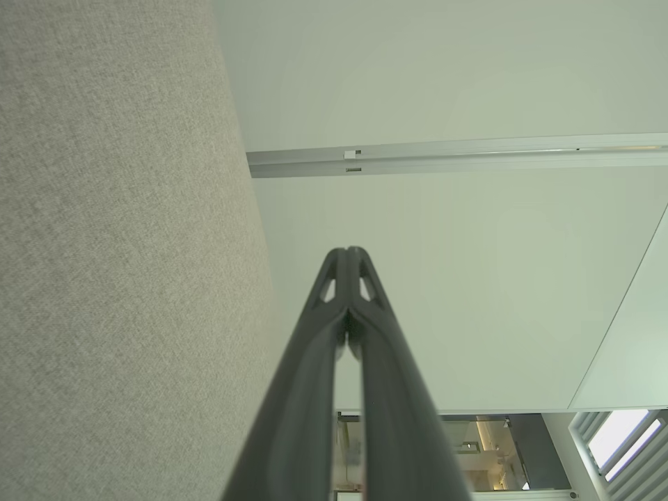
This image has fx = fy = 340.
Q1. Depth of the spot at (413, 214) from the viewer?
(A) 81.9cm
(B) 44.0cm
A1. A

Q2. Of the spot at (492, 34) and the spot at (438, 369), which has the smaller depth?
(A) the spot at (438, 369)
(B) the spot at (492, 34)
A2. B

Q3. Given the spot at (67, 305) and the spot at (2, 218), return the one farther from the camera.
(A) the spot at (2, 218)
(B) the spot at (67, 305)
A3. B

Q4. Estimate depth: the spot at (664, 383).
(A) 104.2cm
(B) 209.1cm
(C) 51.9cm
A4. A

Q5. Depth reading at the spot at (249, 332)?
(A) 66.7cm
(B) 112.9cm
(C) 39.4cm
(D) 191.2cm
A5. C

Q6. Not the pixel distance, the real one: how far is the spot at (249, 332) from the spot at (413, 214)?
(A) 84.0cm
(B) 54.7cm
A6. B

